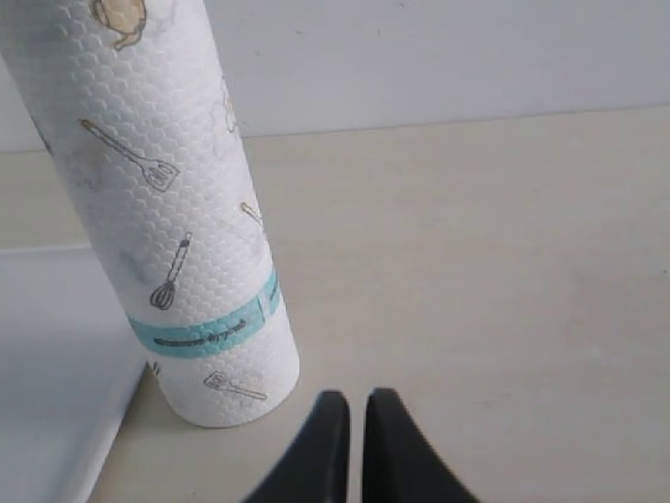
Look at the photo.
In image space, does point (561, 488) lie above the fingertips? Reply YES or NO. NO.
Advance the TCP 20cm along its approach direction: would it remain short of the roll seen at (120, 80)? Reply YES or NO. NO
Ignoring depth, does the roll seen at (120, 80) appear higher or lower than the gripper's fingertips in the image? The roll seen at (120, 80) is higher in the image.
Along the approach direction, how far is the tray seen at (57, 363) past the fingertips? Something like 25.5cm.
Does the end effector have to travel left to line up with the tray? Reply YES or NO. YES
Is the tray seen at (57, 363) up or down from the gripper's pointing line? Move down.
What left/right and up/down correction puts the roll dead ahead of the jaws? Shift 8.7cm to the left and 5.9cm up.
